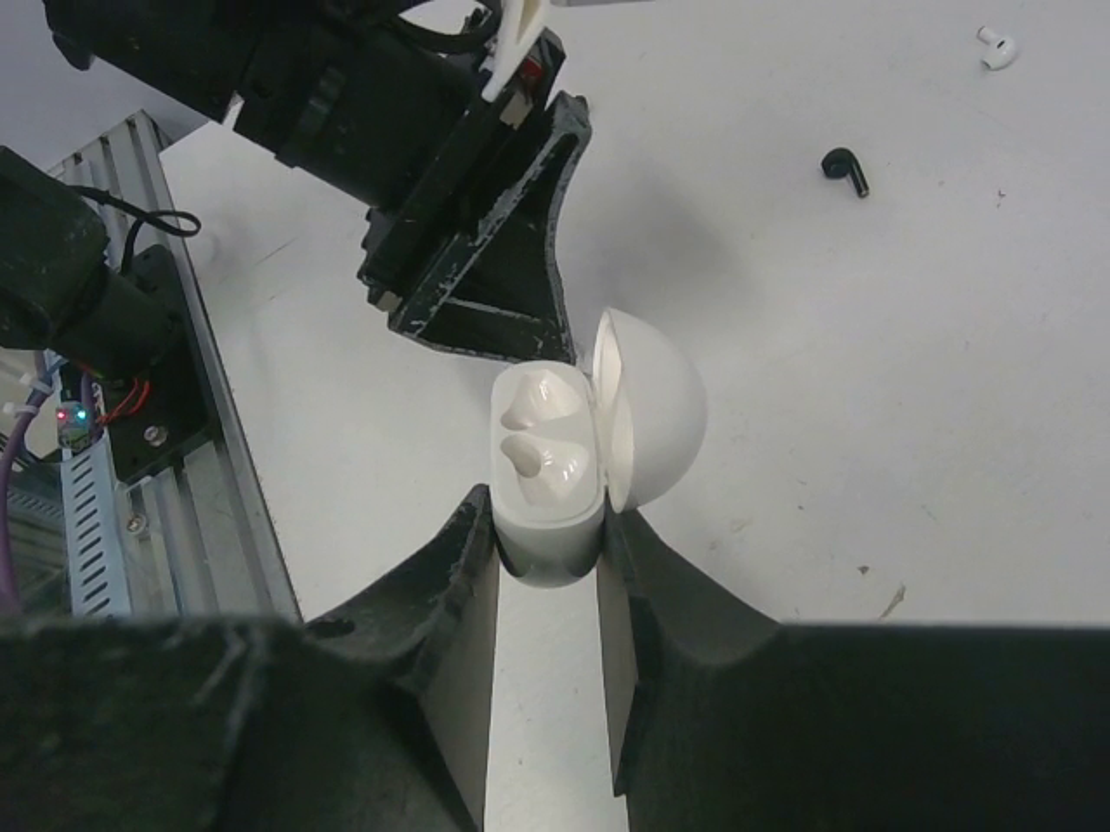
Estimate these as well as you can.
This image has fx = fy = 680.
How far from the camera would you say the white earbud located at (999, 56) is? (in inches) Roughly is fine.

~15 in

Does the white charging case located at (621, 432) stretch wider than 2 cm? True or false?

True

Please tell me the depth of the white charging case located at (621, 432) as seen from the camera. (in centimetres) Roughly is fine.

~12 cm

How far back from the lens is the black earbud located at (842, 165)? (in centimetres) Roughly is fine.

~36 cm

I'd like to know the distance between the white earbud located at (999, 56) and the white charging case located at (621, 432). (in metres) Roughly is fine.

~0.40 m

